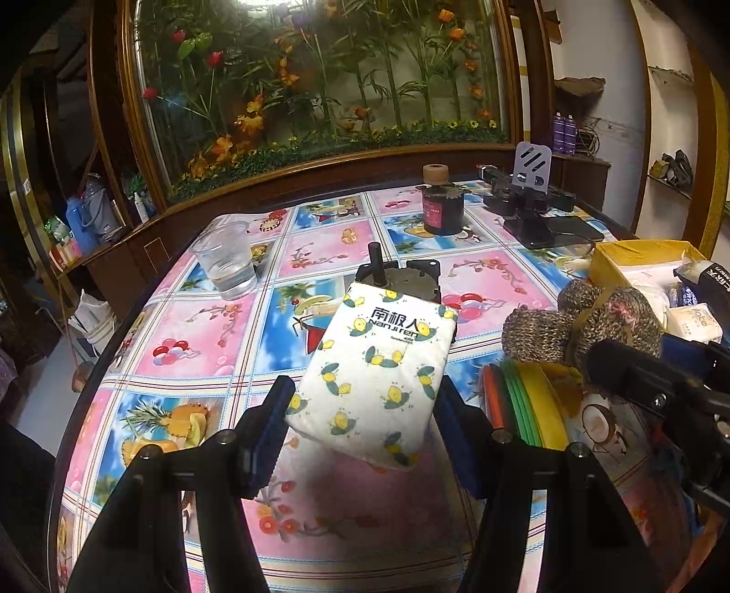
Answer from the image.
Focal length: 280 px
Can you tell how far the white lemon-printed tissue pack at <374, 370> is from the camera? ~107 millimeters
How far back is the surface at <503, 181> relative to the surface at <430, 507>, as seen by the camera? ~320 millimeters
What's the distance to the surface at <317, 416> from the camera position? ~98 millimeters
